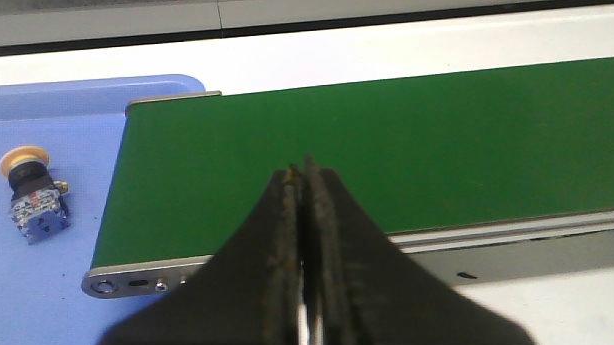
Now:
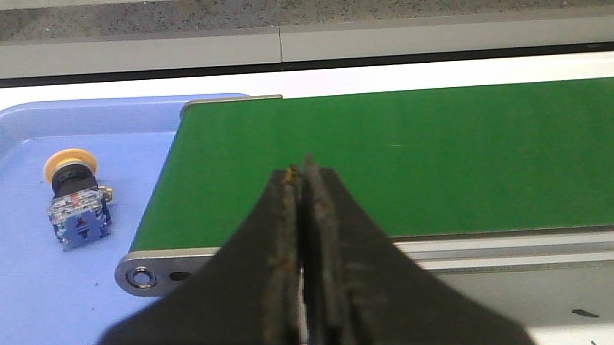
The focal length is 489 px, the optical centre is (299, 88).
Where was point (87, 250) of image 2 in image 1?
[51, 242]
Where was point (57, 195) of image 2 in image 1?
[16, 195]
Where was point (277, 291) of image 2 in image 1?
on the gripper
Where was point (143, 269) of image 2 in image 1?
[105, 281]
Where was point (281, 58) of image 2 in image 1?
[220, 24]
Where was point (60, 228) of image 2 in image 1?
[23, 227]
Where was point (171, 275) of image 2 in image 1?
[130, 283]
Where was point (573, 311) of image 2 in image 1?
[457, 274]
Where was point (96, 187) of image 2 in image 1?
[52, 185]
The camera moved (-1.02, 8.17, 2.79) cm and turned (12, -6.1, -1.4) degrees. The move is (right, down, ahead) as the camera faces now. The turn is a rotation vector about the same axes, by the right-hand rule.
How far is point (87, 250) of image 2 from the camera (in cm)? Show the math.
Match in image 1: (51, 242)
Lens distortion: small
With the camera's turn undone = (51, 242) rotated by (-12, 6.1, 1.4) degrees = (89, 347)
Disparity in y = 347 - 250 = 97 px
Pixels from centre = 347 - 88 = 259 px
Depth = (focal length * move down - pixels from centre * move ahead) / disparity = (489 * 8.17 - 259 * 2.79) / 97 = (3995.13 - 722.61) / 97 = 3272.52 / 97 = 33.7 cm
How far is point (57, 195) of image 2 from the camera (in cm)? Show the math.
Match in image 1: (16, 195)
Lens distortion: small
With the camera's turn undone = (16, 195) rotated by (-12, 6.1, 1.4) degrees = (62, 293)
Disparity in y = 293 - 195 = 98 px
Pixels from centre = 293 - 88 = 205 px
Depth = (focal length * move down - pixels from centre * move ahead) / disparity = (489 * 8.17 - 205 * 2.79) / 98 = (3995.13 - 571.95) / 98 = 3423.18 / 98 = 34.9 cm
